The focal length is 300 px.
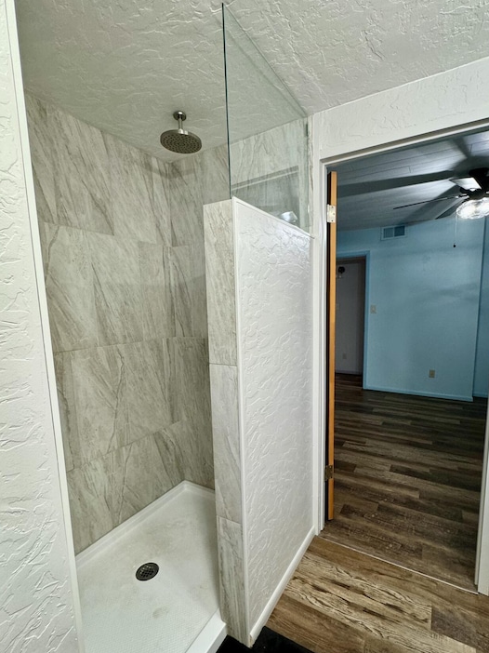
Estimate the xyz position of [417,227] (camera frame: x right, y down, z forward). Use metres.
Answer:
(2.45, -1.37, 4.27)

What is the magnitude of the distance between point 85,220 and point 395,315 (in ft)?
13.8

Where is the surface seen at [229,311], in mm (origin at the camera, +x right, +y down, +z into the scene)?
(-51, -49, 1090)

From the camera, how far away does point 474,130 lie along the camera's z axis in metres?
1.35

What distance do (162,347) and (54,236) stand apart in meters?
0.91

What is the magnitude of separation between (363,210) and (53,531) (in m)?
4.07

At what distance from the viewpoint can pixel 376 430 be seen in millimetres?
3256

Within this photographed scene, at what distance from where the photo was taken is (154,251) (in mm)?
2142

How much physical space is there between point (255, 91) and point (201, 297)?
1196mm

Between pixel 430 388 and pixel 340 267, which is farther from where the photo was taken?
pixel 340 267

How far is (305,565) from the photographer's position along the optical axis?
1.58m

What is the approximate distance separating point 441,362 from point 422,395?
1.84 feet

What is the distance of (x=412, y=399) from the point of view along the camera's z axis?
13.8 feet

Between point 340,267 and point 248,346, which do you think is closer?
point 248,346

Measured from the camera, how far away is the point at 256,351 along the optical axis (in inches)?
46.5

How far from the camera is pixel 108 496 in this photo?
71.1 inches

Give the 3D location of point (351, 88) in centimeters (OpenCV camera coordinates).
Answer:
(50, -108, 146)

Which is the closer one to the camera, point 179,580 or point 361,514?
point 179,580

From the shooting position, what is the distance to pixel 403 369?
447 centimetres

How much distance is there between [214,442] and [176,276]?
1393 mm

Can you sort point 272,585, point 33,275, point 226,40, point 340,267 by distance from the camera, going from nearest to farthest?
1. point 33,275
2. point 226,40
3. point 272,585
4. point 340,267

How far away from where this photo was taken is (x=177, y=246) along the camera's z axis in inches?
88.0

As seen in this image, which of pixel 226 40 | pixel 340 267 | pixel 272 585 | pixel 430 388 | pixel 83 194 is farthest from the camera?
pixel 340 267
